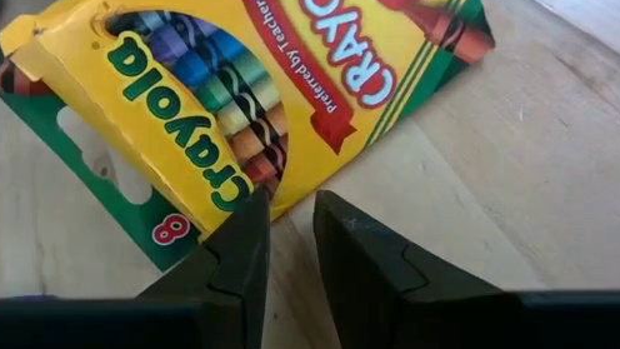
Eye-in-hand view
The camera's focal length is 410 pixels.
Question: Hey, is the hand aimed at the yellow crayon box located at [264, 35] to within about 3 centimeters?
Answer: nope

